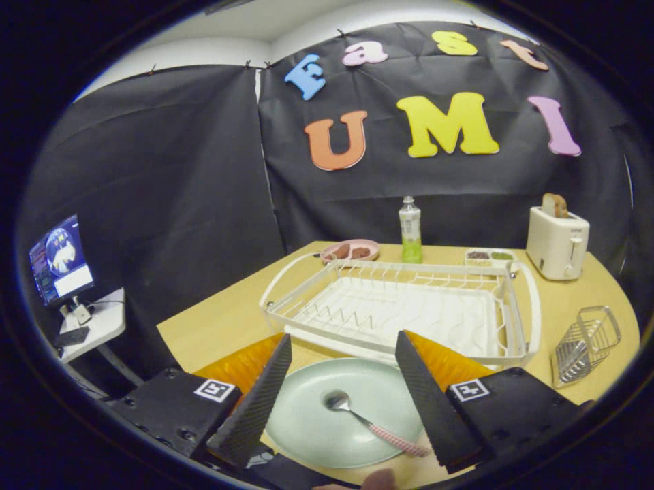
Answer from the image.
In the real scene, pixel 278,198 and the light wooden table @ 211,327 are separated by 0.863 meters, point to point.
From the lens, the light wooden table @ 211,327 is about 0.441 meters away.
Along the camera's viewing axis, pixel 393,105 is 0.652 meters out.
